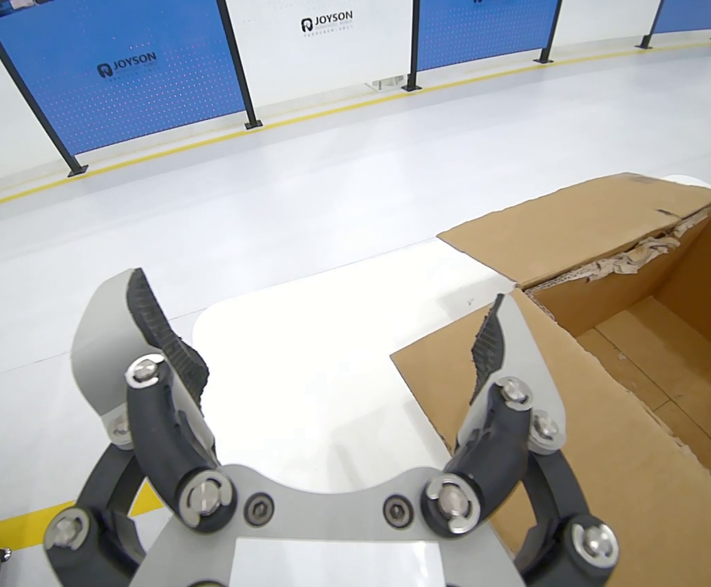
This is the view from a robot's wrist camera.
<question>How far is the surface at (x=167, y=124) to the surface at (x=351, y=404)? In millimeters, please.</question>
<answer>approximately 2735mm</answer>
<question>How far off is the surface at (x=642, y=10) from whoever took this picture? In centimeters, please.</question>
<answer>approximately 306.0cm</answer>
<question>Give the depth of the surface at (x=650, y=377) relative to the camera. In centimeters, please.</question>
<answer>approximately 39.1cm</answer>
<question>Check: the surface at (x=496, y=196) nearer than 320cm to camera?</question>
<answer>yes</answer>
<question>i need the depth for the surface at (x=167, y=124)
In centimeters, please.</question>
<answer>approximately 227.2cm</answer>
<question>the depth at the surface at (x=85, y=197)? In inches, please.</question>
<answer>approximately 76.9in</answer>
